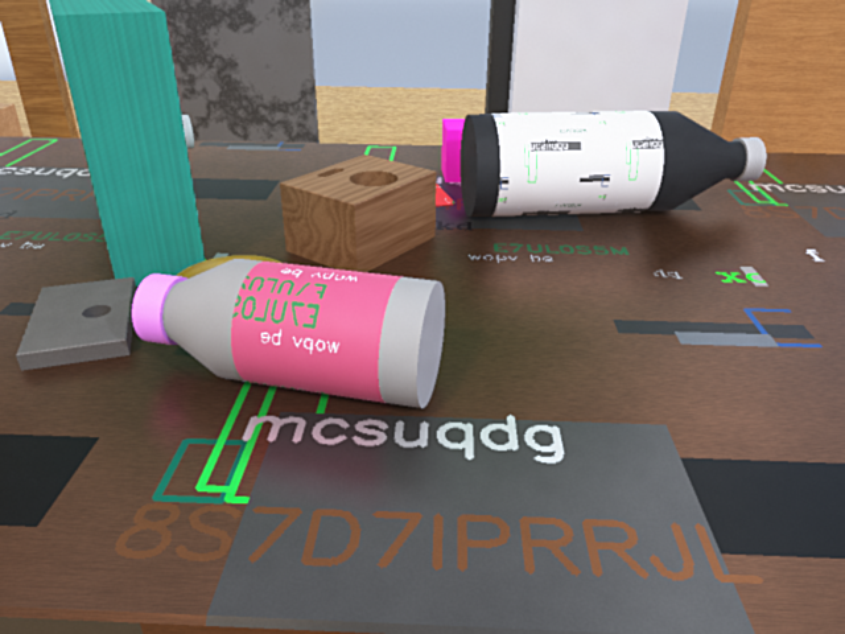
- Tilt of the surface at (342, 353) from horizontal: 75 deg
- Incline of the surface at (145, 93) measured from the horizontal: 90 deg
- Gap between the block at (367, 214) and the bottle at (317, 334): 76 millimetres
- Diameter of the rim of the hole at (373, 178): 29 millimetres
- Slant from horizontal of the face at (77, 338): 1 deg
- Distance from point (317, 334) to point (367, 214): 136 millimetres
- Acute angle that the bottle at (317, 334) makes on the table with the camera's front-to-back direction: 77 deg
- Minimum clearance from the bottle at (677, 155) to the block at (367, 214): 27 millimetres
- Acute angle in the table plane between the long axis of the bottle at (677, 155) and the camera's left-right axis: 6 deg
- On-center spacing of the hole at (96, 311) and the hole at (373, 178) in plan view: 166 millimetres
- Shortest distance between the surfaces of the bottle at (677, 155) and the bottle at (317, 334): 159 millimetres
